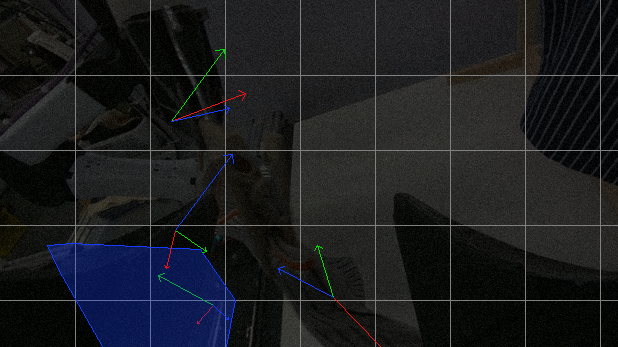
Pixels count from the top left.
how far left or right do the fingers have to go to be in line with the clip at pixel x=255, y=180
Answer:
Left 1.6 centimetres.
